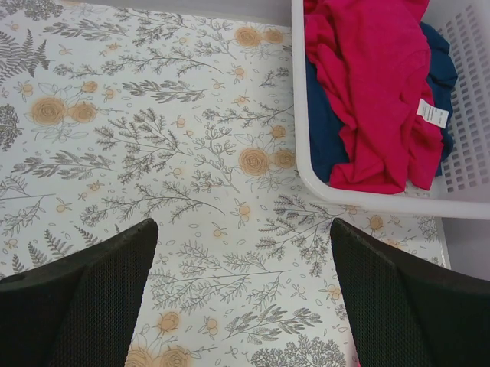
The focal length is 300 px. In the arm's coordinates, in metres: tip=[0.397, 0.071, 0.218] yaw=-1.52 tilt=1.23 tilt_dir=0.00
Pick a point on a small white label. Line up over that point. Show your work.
Small white label: pixel (436, 116)
Where the gripper would land: (219, 266)
Offset right in the image: about 0.257 m
Offset up in the image: about 0.176 m
Image right, in the arm's axes = (cos(yaw), sin(yaw)) = (cos(-1.52), sin(-1.52)) = (0.051, -0.999)
Image up, in the arm's axes = (-sin(yaw), cos(yaw)) = (0.999, 0.051)
Move = offset right * image right + offset up * image up = 0.257 * (0.051, -0.999) + 0.176 * (0.999, 0.051) = (0.189, -0.248) m
Goal = tip + move = (0.397, 0.071) + (0.189, -0.248) = (0.586, -0.177) m
Distance to move = sqrt(0.189^2 + (-0.248)^2) = 0.312 m
Lined up before the move (within 0.02 m)? 0.312 >= 0.02, so no
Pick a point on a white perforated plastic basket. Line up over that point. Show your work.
White perforated plastic basket: pixel (460, 194)
Where the gripper would land: (219, 266)
Offset right in the image: about 0.299 m
Offset up in the image: about 0.089 m
Image right, in the arm's axes = (cos(yaw), sin(yaw)) = (cos(-1.52), sin(-1.52)) = (0.051, -0.999)
Image up, in the arm's axes = (-sin(yaw), cos(yaw)) = (0.999, 0.051)
Move = offset right * image right + offset up * image up = 0.299 * (0.051, -0.999) + 0.089 * (0.999, 0.051) = (0.104, -0.294) m
Goal = tip + move = (0.397, 0.071) + (0.104, -0.294) = (0.501, -0.223) m
Distance to move = sqrt(0.104^2 + (-0.294)^2) = 0.312 m
Lined up before the move (within 0.02 m)? 0.312 >= 0.02, so no
